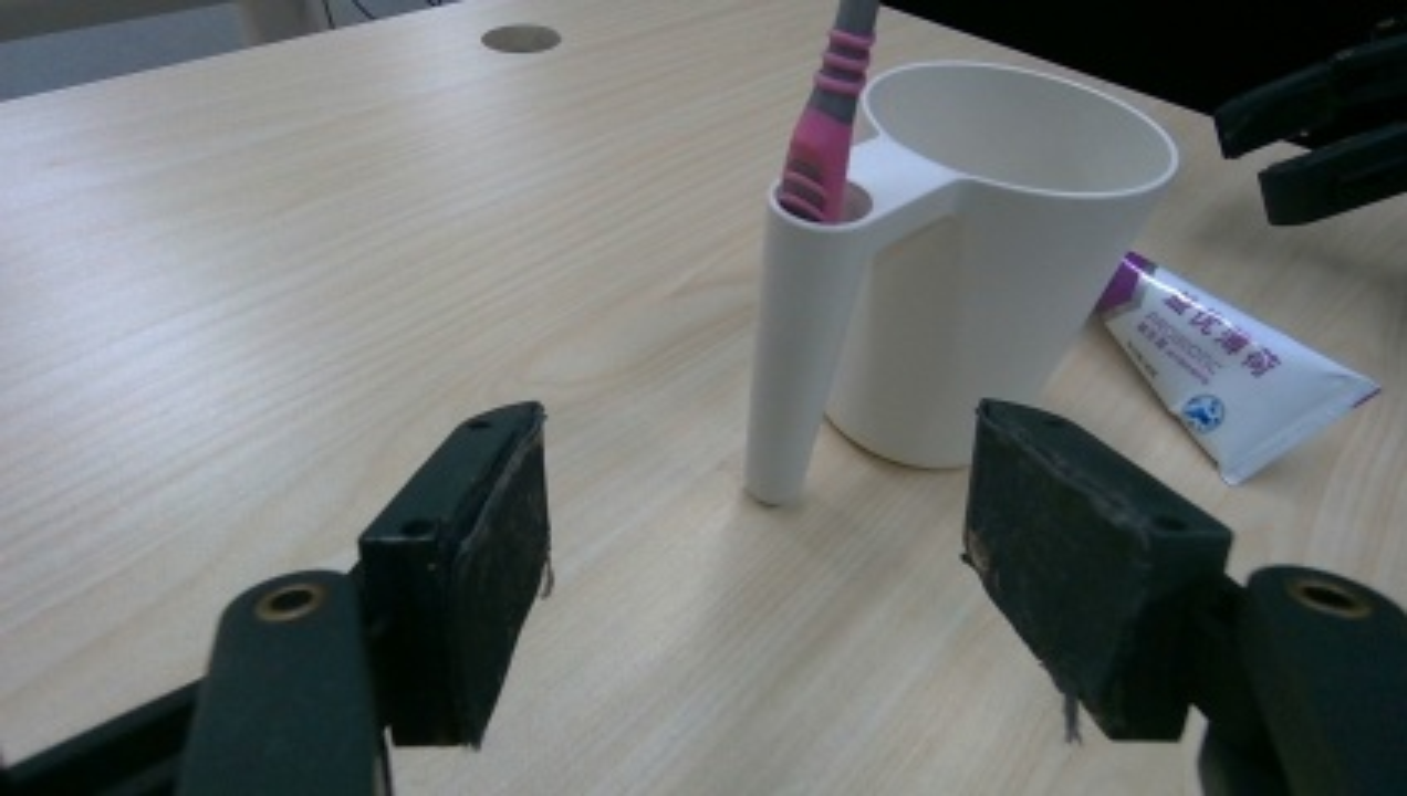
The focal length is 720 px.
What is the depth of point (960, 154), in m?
0.210
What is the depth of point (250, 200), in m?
0.308
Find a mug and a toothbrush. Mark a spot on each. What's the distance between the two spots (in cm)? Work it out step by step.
Mug: pixel (930, 296), depth ≈ 17.5 cm
Toothbrush: pixel (817, 157), depth ≈ 12.9 cm
Offset across the image ≈ 4.0 cm
Depth offset = 17.5 - 12.9 = 4.6 cm
Total distance = √(offset across the image² + depth offset²) = √(4.0² + 4.6²) = 6.1 cm
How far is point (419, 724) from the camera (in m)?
0.071
